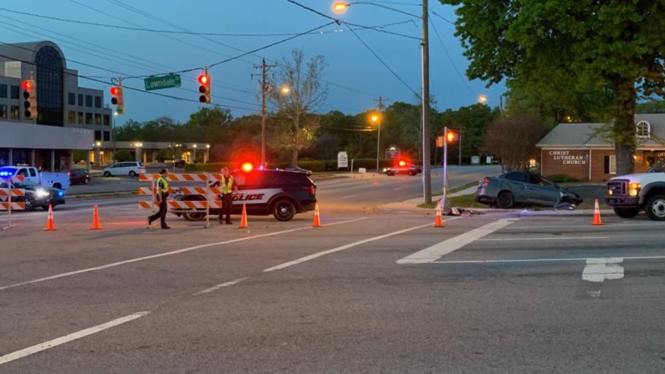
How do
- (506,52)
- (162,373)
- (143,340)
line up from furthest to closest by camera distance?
(506,52) > (143,340) > (162,373)

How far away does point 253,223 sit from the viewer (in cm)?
1876

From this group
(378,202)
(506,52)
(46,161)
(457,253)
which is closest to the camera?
(457,253)

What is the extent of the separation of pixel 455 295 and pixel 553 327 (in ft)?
5.69

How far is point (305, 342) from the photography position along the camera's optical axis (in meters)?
6.04

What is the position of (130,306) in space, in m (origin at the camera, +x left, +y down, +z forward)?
(2.48, 1.47, 7.63)

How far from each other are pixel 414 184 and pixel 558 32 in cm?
2487

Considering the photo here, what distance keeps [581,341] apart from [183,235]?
11.1 m

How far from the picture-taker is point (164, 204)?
16.6m

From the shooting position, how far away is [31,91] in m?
26.6

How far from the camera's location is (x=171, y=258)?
11590mm

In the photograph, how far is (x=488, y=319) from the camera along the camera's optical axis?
22.5ft

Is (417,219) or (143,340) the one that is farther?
(417,219)

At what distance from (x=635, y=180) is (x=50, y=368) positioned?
56.1 ft

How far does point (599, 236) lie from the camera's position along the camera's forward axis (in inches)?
563

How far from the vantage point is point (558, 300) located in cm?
779

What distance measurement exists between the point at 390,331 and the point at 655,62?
22125mm

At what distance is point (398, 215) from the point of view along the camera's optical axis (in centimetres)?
2328

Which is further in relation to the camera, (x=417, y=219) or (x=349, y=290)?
(x=417, y=219)

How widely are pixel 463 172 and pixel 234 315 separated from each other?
6844 cm

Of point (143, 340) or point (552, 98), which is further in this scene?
point (552, 98)

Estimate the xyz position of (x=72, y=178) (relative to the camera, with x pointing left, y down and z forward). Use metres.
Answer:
(20.38, -0.64, 48.62)

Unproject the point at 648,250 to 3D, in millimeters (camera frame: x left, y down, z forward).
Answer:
(-5961, 1196, 11918)
